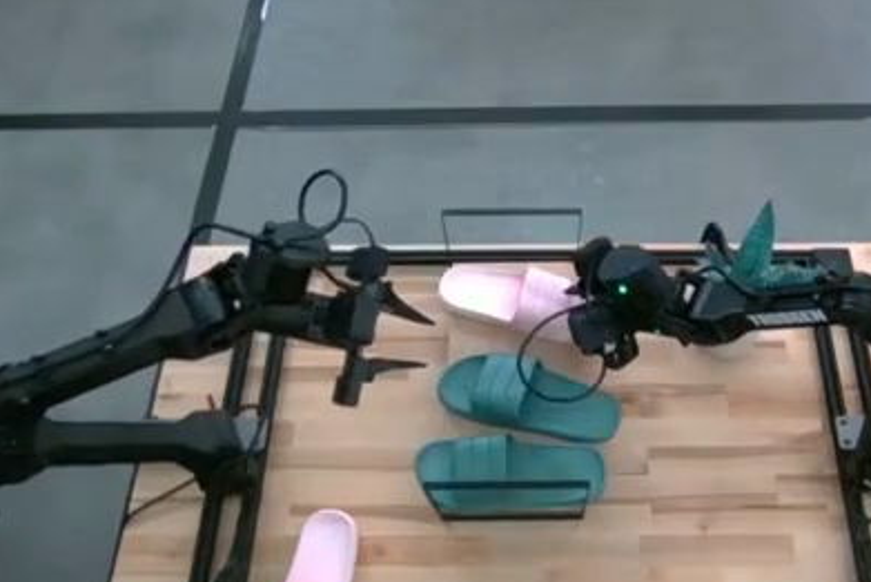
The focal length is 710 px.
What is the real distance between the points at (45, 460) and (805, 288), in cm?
82.0
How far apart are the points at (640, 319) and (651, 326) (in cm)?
1.8
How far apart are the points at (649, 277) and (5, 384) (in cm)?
67.4
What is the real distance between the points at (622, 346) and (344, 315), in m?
0.419
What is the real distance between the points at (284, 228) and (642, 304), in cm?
42.3
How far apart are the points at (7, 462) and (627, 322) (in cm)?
70.0
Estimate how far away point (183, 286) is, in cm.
72.2
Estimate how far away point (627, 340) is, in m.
1.013
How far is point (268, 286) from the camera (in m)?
0.726
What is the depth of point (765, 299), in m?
0.795
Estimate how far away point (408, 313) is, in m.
0.838
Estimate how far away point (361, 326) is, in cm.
74.7
